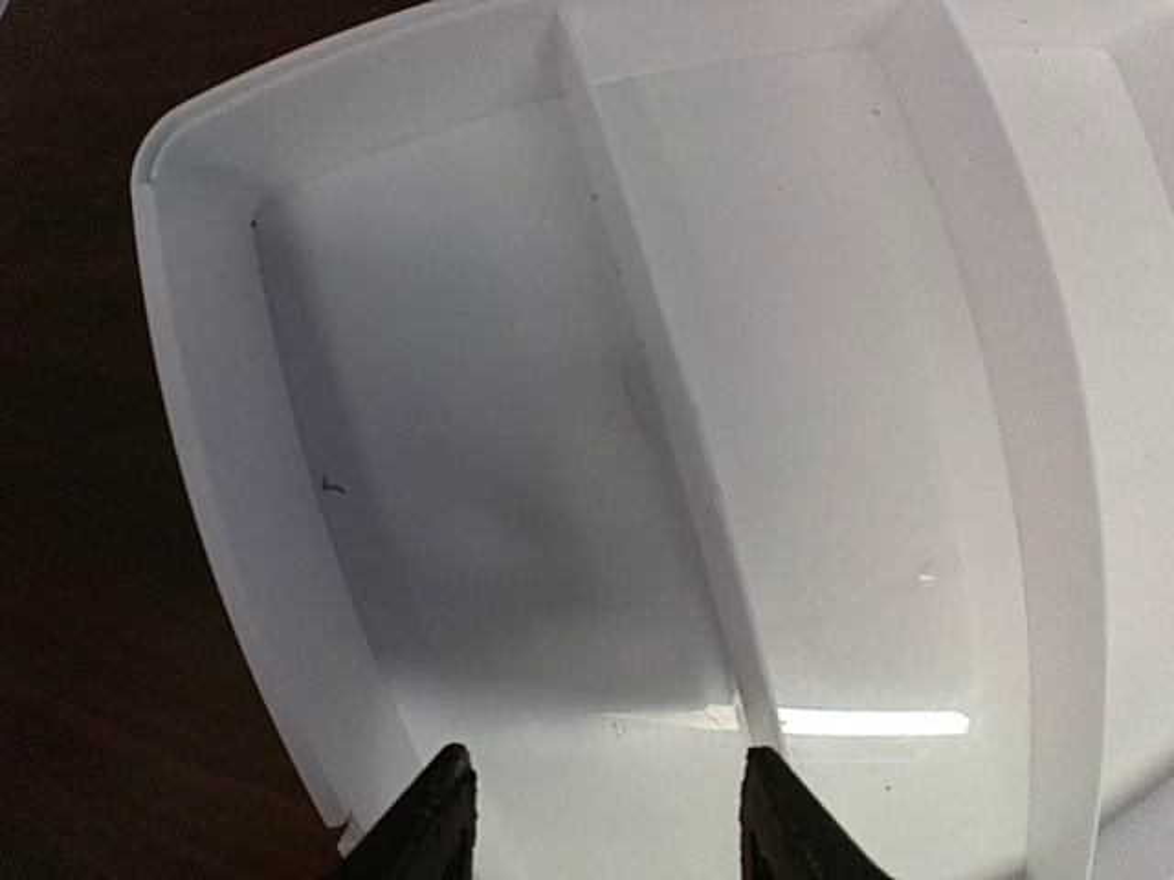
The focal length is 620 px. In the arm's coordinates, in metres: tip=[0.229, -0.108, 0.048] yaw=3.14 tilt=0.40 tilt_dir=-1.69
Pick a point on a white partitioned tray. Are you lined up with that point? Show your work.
White partitioned tray: pixel (666, 376)
Spot straight below the gripper: (602, 693)
Error right in the image: about 0.013 m
Error up in the image: about 0.068 m
Image right, in the arm's axes = (cos(yaw), sin(yaw)) = (cos(3.14), sin(3.14)) = (-1.000, 0.002)
Image up, in the arm's axes = (-sin(yaw), cos(yaw)) = (-0.002, -1.000)
Move = error right * image right + error up * image up = 0.013 * (-1.000, 0.002) + 0.068 * (-0.002, -1.000) = (-0.013, -0.068) m
Goal = tip + move = (0.229, -0.108) + (-0.013, -0.068) = (0.216, -0.176) m
Distance to move = sqrt((-0.013)^2 + (-0.068)^2) = 0.069 m
Lined up (within 0.02 m)? 0.069 >= 0.02, so no
